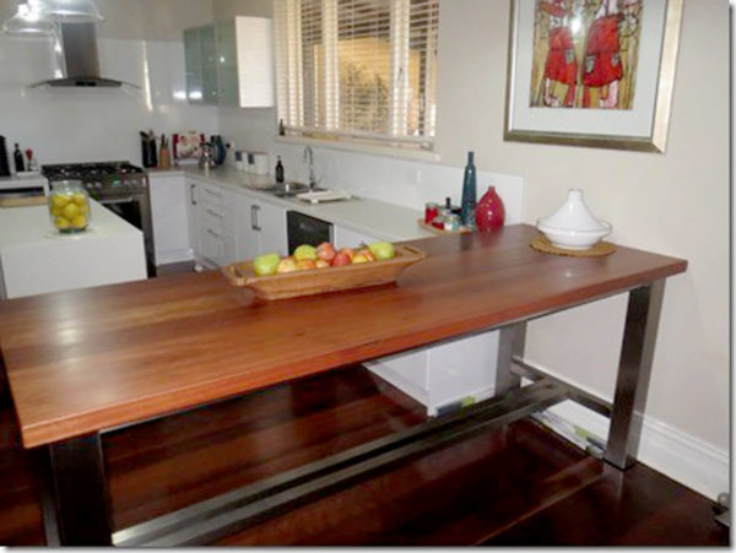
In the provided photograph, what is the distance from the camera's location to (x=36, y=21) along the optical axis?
3314 mm

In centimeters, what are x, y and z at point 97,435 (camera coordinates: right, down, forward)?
(-52, 31, 113)

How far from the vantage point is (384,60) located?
3635mm

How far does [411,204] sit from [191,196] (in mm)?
2461

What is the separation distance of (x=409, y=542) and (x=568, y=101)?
73.1 inches

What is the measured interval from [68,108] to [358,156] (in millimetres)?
2900

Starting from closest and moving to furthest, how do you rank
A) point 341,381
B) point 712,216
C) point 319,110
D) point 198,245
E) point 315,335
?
point 315,335, point 712,216, point 341,381, point 319,110, point 198,245

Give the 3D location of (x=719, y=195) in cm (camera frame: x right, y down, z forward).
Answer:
(123, -28, 206)

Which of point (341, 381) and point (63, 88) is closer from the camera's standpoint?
point (341, 381)

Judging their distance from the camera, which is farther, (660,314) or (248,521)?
(660,314)

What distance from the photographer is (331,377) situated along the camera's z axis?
326cm

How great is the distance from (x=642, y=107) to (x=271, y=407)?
2.10 m

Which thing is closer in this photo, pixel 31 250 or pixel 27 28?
pixel 31 250

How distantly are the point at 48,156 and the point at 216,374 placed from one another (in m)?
4.76

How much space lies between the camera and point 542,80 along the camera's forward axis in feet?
8.46

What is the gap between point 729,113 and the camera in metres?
1.99

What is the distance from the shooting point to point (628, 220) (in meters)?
2.37

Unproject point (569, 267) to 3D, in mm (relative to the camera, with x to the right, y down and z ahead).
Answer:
(709, -30, 2076)

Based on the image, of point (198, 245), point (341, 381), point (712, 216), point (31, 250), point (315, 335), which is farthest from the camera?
point (198, 245)

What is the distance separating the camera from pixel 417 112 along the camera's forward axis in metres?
3.43

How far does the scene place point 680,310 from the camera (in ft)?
7.48

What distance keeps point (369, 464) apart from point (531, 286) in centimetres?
76

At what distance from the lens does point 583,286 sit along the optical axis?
6.13 ft
